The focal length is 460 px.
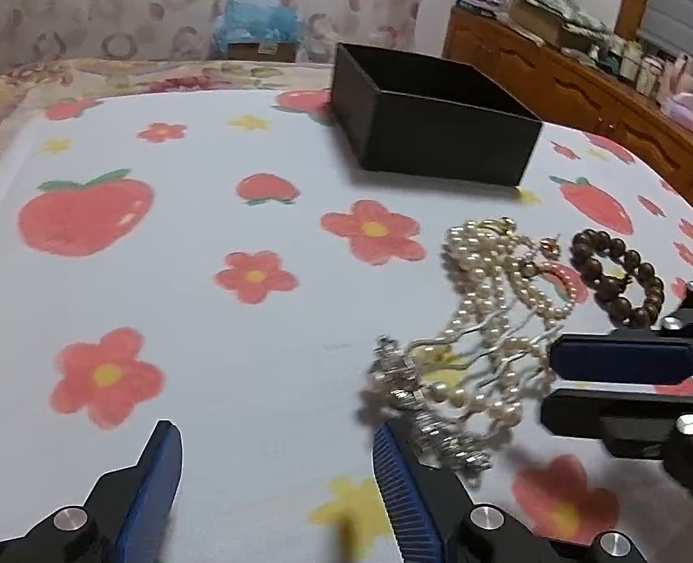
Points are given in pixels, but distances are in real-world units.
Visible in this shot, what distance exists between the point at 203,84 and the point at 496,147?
105.6 centimetres

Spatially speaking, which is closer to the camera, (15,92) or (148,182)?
(148,182)

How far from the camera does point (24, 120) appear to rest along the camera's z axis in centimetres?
76.9

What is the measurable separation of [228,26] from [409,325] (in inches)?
80.27

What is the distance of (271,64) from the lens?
131.0 centimetres

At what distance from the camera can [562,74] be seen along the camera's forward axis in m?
1.514

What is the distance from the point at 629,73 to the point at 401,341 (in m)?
1.977

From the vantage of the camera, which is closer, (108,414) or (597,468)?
(108,414)

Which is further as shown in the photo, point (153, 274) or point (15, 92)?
point (15, 92)

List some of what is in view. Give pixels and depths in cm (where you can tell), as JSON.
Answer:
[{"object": "brown bead bracelet", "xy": [616, 276]}, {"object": "silver hairpin", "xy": [427, 420], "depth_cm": 16.3}, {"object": "tangled pearl necklace", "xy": [494, 294]}]

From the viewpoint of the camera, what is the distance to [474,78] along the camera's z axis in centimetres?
37.2

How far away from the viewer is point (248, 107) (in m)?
0.351

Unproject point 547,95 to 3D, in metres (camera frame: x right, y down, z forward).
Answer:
(0.829, -0.752, 1.612)

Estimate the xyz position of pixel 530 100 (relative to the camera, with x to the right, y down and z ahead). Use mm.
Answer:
(793, -760, 1707)

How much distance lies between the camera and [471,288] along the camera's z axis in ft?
0.747

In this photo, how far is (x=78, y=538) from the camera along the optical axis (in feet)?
0.198

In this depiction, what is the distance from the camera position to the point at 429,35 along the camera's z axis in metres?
2.138

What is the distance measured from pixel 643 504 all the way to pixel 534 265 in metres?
0.140
